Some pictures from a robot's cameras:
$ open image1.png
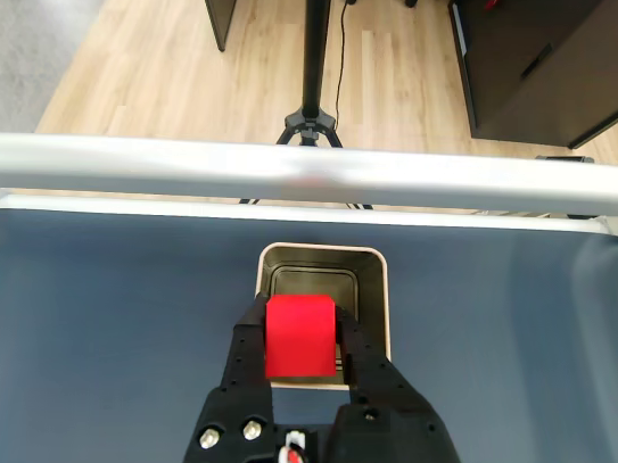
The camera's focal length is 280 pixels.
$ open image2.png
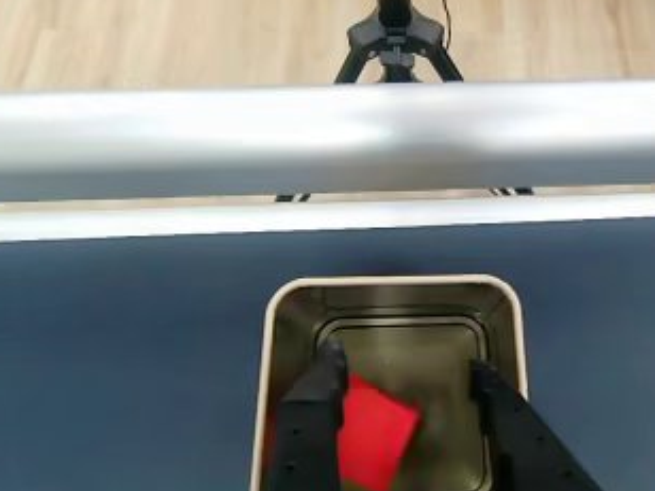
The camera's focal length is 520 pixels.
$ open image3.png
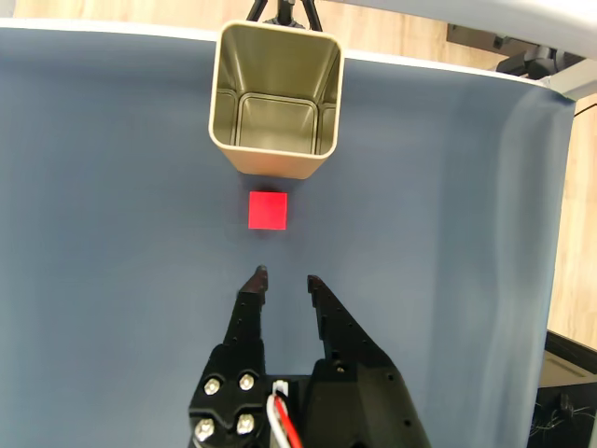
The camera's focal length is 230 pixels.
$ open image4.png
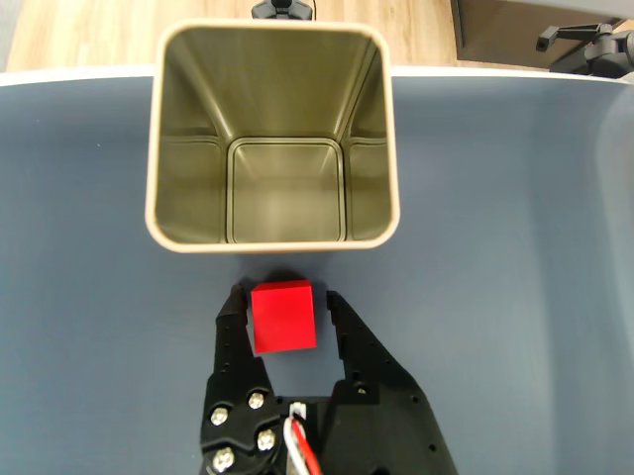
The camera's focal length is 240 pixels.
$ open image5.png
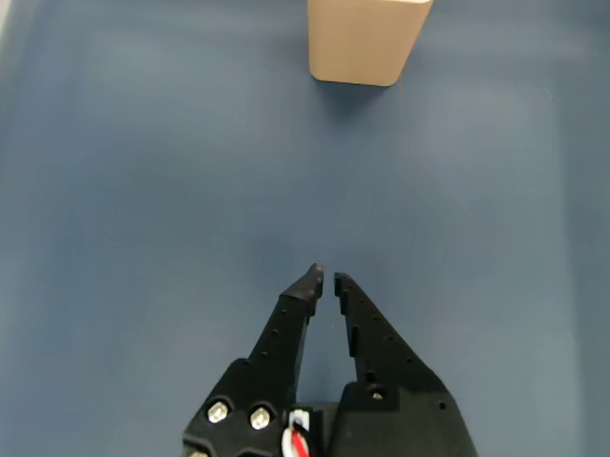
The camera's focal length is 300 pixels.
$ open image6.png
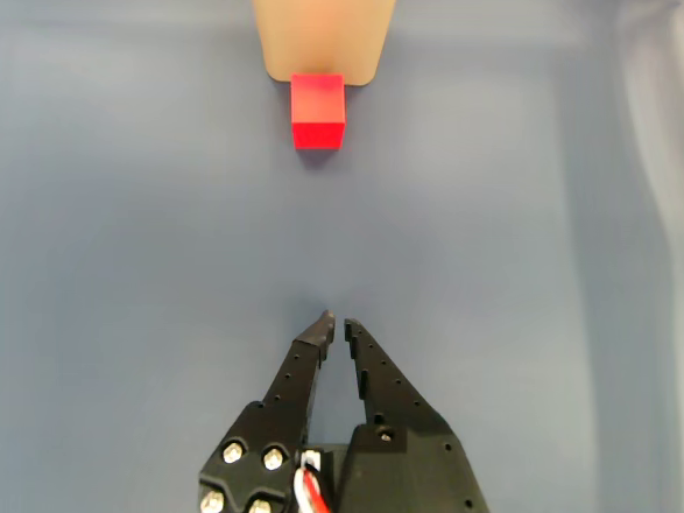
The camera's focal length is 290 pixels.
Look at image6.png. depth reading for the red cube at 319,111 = 16.2cm
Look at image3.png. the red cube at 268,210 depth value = 19.7cm
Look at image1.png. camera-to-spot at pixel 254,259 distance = 24.5cm
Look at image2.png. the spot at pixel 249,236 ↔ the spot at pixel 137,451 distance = 10.1cm
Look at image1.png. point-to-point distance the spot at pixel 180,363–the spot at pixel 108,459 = 8.2cm
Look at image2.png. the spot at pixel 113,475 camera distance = 24.5cm
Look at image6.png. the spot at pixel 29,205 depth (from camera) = 16.2cm
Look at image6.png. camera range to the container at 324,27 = 15.7cm
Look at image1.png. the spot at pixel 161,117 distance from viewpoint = 91.4cm
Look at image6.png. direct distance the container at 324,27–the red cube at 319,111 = 4.4cm
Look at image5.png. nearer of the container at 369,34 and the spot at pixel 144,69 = The container at 369,34
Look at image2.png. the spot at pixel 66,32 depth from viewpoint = 103.5cm
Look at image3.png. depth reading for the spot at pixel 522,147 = 23.9cm
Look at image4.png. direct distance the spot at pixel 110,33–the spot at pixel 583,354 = 139.3cm
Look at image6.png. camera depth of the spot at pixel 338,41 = 16.5cm
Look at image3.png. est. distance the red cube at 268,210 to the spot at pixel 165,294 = 12.2cm
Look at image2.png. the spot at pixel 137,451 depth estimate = 24.5cm
